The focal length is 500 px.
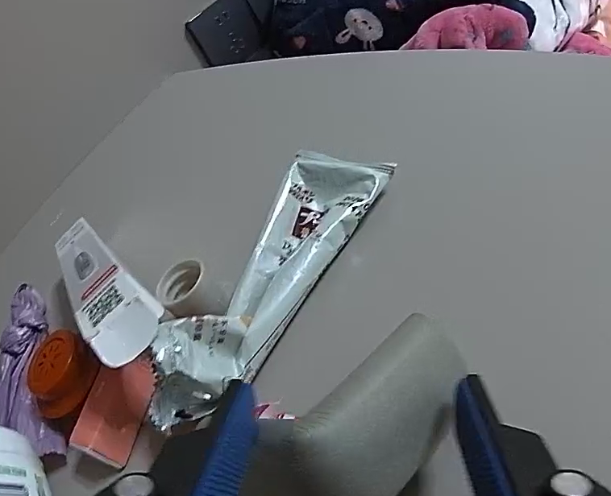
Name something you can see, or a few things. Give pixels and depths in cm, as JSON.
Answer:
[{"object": "orange box", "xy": [112, 411], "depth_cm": 18.3}, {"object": "orange lid", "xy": [60, 371], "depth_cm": 19.3}, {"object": "crumpled foil wrapper", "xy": [193, 371], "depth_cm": 16.4}, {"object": "toothpaste-like tube", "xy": [305, 242], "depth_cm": 20.5}]

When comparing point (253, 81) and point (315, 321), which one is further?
point (253, 81)

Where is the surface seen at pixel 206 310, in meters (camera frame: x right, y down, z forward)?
(-0.041, 0.025, 0.201)

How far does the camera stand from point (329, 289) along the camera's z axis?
0.654ft

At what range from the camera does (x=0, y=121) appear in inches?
15.42

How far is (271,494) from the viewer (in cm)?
11.9

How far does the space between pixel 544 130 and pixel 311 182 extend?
0.365 feet

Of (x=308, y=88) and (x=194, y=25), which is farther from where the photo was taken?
(x=194, y=25)

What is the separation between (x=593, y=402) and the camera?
0.122 metres

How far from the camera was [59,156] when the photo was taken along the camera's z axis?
1.463 ft

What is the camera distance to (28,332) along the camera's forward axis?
262mm

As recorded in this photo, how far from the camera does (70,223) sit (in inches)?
14.63

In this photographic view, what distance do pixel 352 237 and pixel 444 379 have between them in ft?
0.326

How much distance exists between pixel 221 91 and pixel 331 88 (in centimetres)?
12.7

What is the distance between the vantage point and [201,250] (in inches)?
10.17

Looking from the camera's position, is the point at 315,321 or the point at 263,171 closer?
the point at 315,321

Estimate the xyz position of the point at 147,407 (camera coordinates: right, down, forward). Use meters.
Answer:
(-0.069, 0.067, 0.197)

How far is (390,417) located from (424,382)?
0.54 inches
